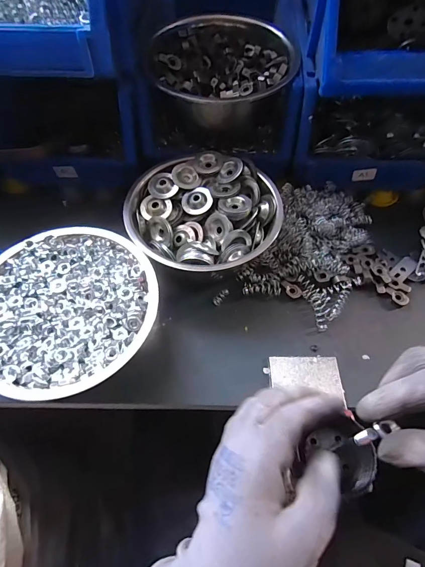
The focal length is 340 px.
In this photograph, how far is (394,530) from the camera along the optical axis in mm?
435

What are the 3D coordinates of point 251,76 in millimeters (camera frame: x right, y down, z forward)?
(49, -262, 429)

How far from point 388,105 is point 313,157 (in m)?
0.10

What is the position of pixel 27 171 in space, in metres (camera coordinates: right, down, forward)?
(-0.258, -0.157, 0.474)

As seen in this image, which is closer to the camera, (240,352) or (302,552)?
(302,552)

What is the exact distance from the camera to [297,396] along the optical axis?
243 mm

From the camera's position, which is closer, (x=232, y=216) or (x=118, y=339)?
(x=118, y=339)

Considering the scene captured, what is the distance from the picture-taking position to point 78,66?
0.34 metres

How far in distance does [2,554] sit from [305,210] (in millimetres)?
501

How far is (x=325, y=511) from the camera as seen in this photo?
0.20 m

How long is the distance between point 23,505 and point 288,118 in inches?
24.97

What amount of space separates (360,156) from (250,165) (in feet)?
0.49

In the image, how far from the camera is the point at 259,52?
0.47m

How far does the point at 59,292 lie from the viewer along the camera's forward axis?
349mm

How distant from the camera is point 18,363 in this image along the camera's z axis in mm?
313

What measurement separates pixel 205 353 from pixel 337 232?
0.792ft

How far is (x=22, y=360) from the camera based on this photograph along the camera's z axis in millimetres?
316

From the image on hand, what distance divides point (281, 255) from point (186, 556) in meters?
0.33

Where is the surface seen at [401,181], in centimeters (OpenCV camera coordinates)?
(27.1, -14.7, 48.5)

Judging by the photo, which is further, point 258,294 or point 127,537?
point 127,537

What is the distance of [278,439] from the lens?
0.21 metres

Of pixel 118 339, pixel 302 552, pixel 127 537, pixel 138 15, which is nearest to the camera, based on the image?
pixel 302 552

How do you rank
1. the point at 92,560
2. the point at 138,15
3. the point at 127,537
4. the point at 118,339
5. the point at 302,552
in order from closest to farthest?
the point at 302,552 → the point at 118,339 → the point at 138,15 → the point at 92,560 → the point at 127,537
